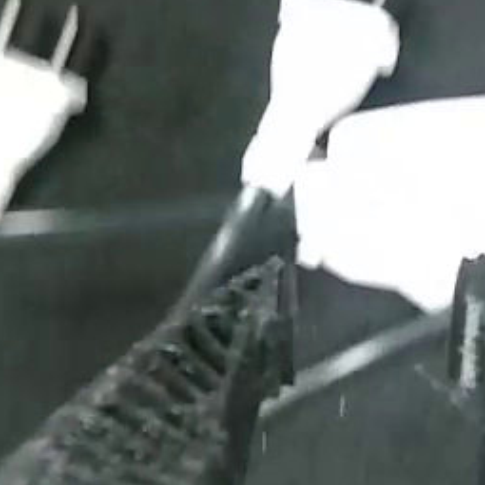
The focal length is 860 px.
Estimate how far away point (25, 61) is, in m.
0.178
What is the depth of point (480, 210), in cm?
16.4
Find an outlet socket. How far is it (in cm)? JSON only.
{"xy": [455, 198], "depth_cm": 16.4}
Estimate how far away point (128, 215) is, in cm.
18.8
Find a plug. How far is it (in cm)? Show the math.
Pixel: (322, 65)
Endpoints: (270, 63), (370, 87)
Size in pixels = √((370 - 270)² + (87 - 63)²) = 103 px
Actual size ≈ 2.0 cm
Depth = focal length × actual size / size in pixels = 860 × 2.0 / 103 = 16.7 cm
